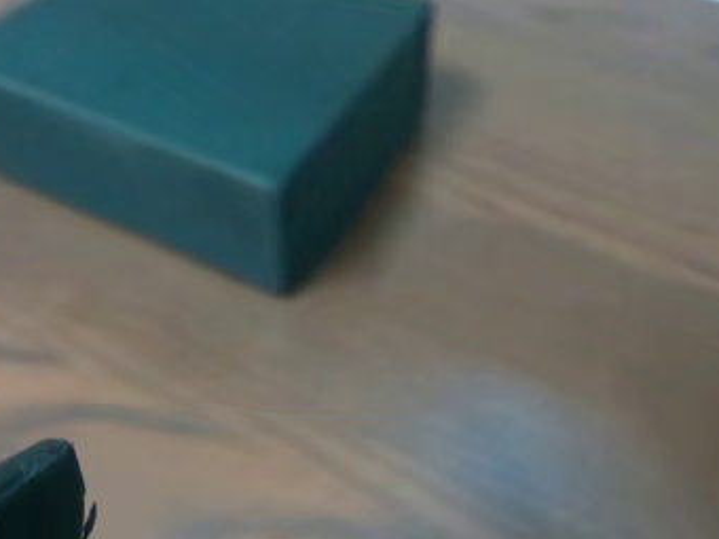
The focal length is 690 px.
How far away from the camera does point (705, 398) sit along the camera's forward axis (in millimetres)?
320

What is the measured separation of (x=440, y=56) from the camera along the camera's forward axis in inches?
19.67

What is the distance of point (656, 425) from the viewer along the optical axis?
311mm

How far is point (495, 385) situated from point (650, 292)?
0.107m

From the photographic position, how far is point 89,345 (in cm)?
34.0

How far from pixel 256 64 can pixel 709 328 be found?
27.0cm

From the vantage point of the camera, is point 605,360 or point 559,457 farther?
point 605,360

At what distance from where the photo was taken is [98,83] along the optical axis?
1.104 ft

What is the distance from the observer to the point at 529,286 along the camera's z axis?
1.193 feet

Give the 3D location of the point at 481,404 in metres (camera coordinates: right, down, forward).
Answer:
(0.057, 0.063, 0.319)

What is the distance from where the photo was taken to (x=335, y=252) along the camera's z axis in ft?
1.240

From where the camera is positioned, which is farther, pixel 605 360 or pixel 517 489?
pixel 605 360

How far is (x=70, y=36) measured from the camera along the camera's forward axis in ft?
1.185

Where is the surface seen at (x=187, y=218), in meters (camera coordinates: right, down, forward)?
(-0.083, -0.025, 0.341)

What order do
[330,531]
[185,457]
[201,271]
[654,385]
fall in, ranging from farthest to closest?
[201,271]
[654,385]
[185,457]
[330,531]

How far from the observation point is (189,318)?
0.350 metres

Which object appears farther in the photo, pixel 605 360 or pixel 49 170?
pixel 49 170

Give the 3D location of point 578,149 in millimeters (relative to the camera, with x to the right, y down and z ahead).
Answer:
(143, -79, 436)

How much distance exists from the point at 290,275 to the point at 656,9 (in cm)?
41.4

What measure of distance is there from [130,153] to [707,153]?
1.162ft

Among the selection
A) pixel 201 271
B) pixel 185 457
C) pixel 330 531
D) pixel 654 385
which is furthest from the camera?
pixel 201 271

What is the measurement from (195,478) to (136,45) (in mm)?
217

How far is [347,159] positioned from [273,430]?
14.1 cm
